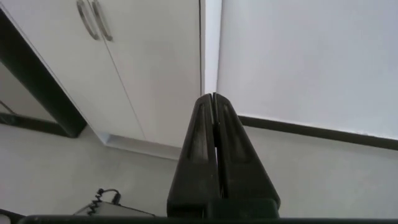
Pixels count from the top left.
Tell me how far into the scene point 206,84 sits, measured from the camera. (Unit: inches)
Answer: 28.4
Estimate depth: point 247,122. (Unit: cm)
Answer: 109.6
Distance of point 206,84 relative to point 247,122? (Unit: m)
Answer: 0.471
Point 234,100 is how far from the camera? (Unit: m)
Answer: 1.006
